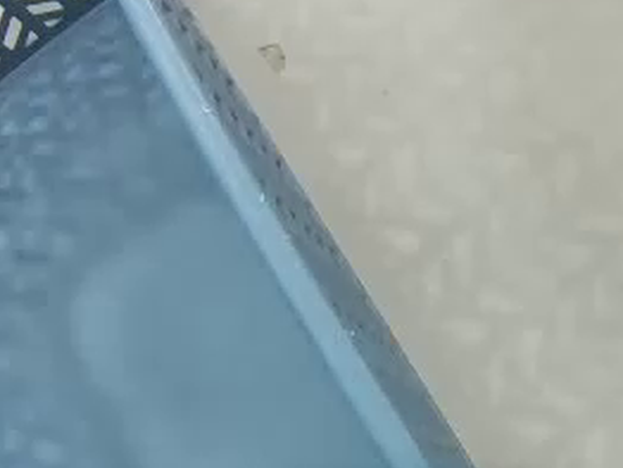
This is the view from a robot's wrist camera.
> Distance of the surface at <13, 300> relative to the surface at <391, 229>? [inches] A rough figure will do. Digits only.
5
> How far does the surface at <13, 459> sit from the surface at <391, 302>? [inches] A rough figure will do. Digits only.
6
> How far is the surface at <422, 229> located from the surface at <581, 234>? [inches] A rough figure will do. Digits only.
2
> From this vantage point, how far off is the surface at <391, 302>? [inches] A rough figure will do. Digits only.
10
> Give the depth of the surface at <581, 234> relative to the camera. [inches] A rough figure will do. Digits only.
10
